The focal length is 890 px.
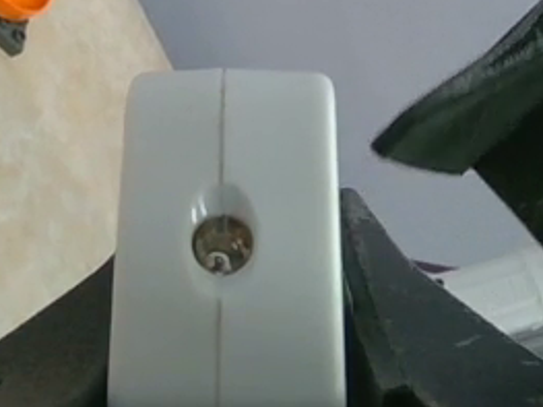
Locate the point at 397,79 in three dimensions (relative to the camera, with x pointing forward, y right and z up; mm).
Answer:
(859, 122, 121)

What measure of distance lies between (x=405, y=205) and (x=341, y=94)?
137 mm

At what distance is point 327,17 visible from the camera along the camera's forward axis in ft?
2.764

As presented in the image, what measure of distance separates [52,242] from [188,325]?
0.504m

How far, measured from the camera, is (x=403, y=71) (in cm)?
85.5

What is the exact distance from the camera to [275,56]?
86.9 centimetres

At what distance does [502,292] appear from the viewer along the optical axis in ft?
1.909

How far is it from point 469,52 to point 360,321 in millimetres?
781

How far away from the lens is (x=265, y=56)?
2.857 ft

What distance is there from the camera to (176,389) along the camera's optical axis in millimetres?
79

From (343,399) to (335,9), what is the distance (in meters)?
0.786

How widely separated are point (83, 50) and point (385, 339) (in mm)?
628

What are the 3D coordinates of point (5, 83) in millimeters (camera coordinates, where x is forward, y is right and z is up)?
(566, -171, 77)

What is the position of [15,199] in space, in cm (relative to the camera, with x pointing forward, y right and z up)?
(54.1, -15.5, 0.3)

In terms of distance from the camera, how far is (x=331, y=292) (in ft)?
0.257

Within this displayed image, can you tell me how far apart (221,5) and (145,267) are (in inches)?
31.43

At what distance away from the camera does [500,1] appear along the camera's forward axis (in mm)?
808

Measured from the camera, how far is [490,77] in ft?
0.628
